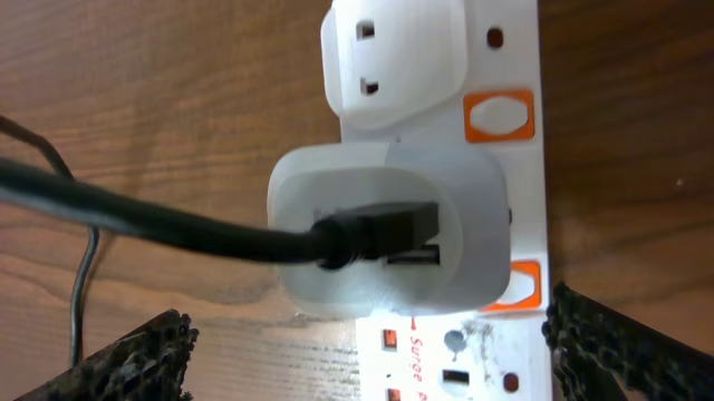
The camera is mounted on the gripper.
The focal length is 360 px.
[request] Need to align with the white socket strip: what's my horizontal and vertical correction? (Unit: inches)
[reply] 1.1 to the right, then 2.6 up
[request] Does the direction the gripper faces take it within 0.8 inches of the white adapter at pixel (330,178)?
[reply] no
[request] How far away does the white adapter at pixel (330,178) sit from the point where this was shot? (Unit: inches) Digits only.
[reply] 3.6
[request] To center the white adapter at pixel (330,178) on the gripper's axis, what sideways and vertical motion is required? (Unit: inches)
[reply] 0.2 to the left, then 1.5 up
